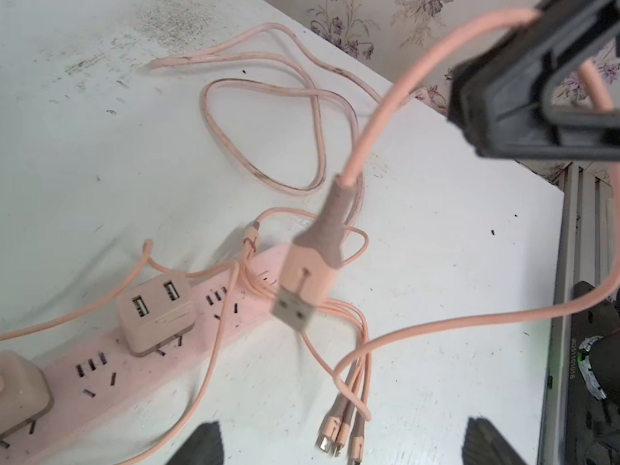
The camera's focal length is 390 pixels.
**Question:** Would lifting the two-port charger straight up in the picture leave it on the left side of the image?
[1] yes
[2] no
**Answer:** [1] yes

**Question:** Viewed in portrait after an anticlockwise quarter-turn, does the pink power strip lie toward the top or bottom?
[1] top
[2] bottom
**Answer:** [2] bottom

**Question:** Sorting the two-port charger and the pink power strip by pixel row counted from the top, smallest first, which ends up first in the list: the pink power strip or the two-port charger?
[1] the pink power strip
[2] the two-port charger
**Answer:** [2] the two-port charger

